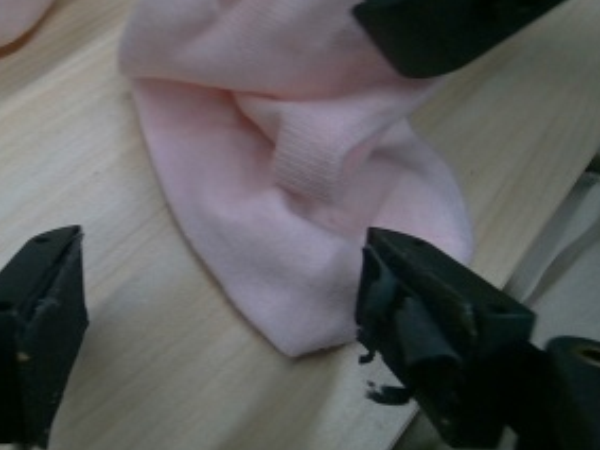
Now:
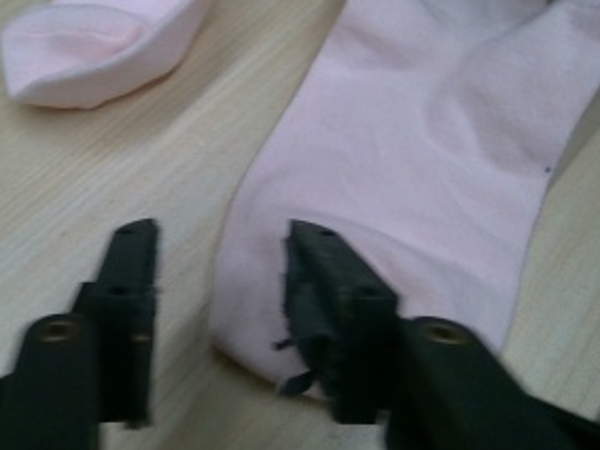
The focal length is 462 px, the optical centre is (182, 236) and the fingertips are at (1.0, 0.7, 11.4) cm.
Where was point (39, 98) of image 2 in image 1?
out of view
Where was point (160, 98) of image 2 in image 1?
[1, 71]
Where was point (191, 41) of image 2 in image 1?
[43, 13]
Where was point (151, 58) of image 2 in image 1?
out of view
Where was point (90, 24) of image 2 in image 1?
out of view
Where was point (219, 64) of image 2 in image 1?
[75, 41]
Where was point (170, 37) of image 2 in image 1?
out of view
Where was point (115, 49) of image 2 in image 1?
out of view
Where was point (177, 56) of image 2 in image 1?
[20, 25]
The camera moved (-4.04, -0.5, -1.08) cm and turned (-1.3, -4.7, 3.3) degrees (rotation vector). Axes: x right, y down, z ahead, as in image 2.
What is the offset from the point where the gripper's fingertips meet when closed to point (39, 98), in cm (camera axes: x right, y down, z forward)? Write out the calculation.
Match in image 1: out of view, so can't triangulate
Depth by eye ≈ 14.4 cm
Right of the camera = (x − centre x) × depth ÷ focal length = (39 − 182) × 14.4 ÷ 462 = -4.5 cm
Down from the camera = (y − centre y) × depth ÷ focal length = (98 − 236) × 14.4 ÷ 462 = -4.3 cm
From the fingertips = (right, down, depth) − fingertips = (-4.5, -4.3, 14.4) − (1.0, 0.7, 11.4) = (-5.5, -5.0, 3.0) cm
Between the fingers? no
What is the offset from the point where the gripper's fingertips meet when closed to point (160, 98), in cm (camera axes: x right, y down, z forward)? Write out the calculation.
Match in image 1: (1, 71)
Lens distortion: small
Corrected for the turn = (1, 71) rotated by (1.3, 4.7, -3.3) degrees = (33, 73)
Disparity in x = 33 − 160 = -127 px
Pixels from centre = 33 − 182 = -149 px
Depth = (focal length × move right − pixels from centre × move ahead) ÷ disparity = (462 × (-4.04) − (-149) × (-1.08)) ÷ (-127) = (-1866.48 − 160.92) ÷ (-127) = -2027.4 ÷ (-127) = 16.0 cm
Right of the camera = (x − centre x) × depth ÷ focal length = (160 − 182) × 16.0 ÷ 462 = -0.8 cm
Down from the camera = (y − centre y) × depth ÷ focal length = (98 − 236) × 16.0 ÷ 462 = -4.8 cm
From the fingertips = (right, down, depth) − fingertips = (-0.8, -4.8, 16.0) − (1.0, 0.7, 11.4) = (-1.8, -5.5, 4.6) cm
Between the fingers? no
